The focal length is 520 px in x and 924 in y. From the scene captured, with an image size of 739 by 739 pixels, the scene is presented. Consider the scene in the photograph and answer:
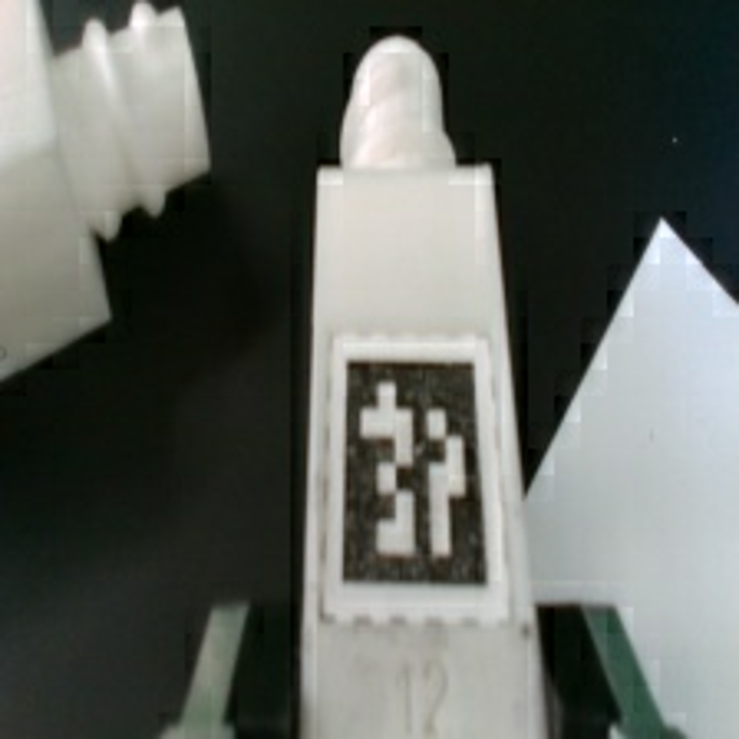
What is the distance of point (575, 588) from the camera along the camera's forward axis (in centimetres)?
10.6

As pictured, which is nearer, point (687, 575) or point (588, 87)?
point (687, 575)

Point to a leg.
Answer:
(410, 397)

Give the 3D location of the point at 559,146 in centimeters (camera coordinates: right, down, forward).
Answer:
(5.1, -3.4, 14.6)

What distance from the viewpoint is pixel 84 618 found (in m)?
0.096

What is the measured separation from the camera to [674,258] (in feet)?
0.447

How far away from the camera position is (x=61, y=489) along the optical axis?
0.103 m

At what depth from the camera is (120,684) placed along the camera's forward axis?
0.093 meters

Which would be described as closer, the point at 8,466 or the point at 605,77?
the point at 8,466

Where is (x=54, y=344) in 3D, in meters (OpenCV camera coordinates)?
(-0.068, -0.002, 0.111)

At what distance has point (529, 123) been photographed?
14.7 cm

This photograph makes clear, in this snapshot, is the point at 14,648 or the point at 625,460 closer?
the point at 14,648

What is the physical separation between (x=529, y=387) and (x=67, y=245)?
0.098 m

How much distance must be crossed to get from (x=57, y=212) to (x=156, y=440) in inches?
1.19

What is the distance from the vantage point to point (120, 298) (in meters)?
0.117

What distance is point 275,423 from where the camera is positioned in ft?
0.365

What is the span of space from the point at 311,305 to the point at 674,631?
3.36 inches

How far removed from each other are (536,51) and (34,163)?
131 millimetres
